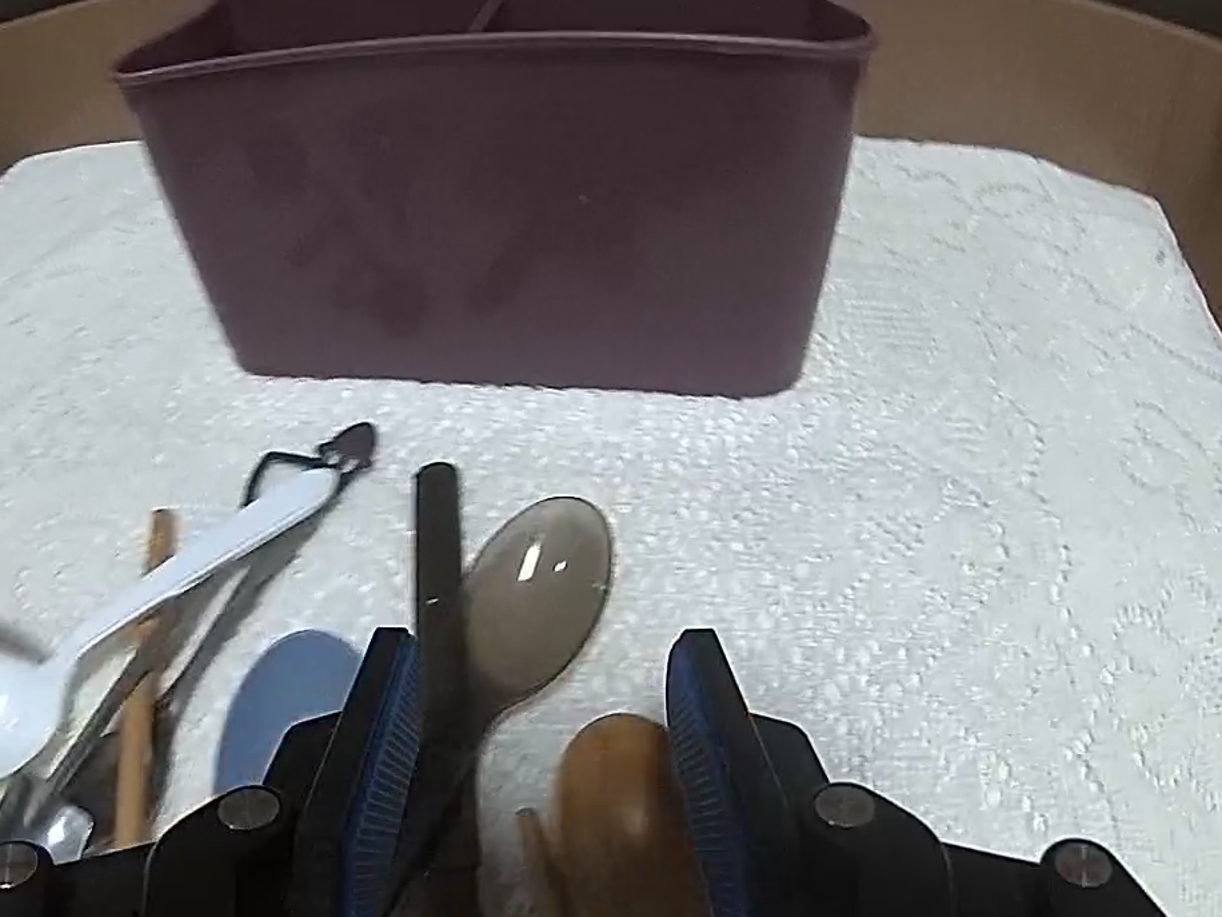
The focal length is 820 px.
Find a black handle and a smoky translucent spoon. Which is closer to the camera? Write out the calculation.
Black handle: pixel (435, 551), depth ~ 19.6 cm
Smoky translucent spoon: pixel (535, 591), depth ~ 17.3 cm
Compare the depths: 17.3 < 19.6
Closer: smoky translucent spoon
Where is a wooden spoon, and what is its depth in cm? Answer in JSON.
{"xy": [615, 778], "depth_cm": 14.5}
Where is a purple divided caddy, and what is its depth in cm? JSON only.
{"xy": [508, 204], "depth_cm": 18.8}
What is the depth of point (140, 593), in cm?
18.2
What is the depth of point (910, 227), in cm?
27.5
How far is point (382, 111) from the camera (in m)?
0.172
